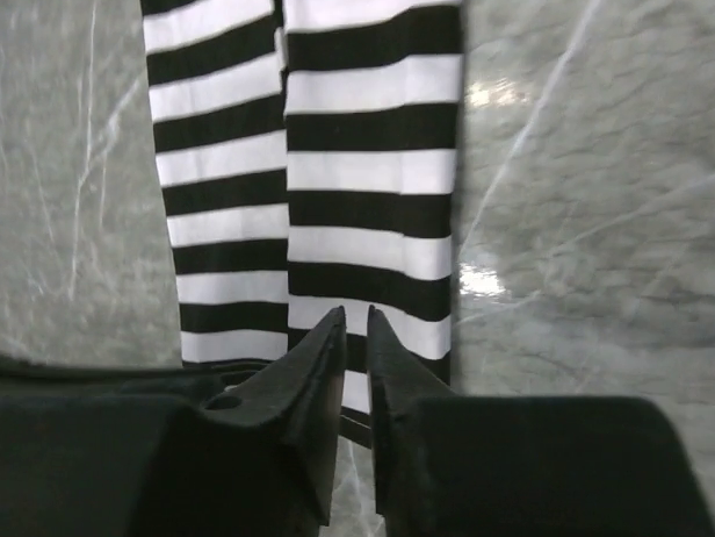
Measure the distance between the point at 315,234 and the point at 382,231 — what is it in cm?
4.2

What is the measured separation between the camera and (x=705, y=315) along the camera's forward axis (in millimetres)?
169

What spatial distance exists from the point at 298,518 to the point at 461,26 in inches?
7.59

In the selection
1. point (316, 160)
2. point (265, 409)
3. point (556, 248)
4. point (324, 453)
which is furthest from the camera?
point (316, 160)

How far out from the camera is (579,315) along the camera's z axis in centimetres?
19.2

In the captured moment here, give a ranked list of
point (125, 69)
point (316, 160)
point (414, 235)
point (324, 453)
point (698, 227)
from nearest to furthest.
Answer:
point (324, 453), point (698, 227), point (414, 235), point (316, 160), point (125, 69)

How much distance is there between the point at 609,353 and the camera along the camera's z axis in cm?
18.9

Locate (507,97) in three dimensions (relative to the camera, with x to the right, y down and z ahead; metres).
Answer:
(0.063, -0.072, 0.188)

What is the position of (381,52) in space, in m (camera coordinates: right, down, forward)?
(0.011, -0.100, 0.210)

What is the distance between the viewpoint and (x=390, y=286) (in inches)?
9.20

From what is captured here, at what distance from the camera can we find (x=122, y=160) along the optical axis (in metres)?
0.321

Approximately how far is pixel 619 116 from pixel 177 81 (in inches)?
9.59

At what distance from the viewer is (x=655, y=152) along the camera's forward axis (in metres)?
0.166

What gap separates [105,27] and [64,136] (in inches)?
3.71

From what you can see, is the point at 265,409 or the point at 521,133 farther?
the point at 521,133

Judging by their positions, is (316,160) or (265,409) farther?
(316,160)

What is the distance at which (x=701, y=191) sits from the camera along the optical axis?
162 mm

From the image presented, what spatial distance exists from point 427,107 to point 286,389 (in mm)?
159

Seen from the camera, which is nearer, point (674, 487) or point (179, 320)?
point (674, 487)

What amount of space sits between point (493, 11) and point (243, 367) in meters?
0.244

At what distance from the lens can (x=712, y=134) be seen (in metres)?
0.157

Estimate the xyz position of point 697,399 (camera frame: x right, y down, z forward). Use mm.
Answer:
(136, 52, 177)

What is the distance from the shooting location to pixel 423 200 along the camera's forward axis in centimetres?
21.3
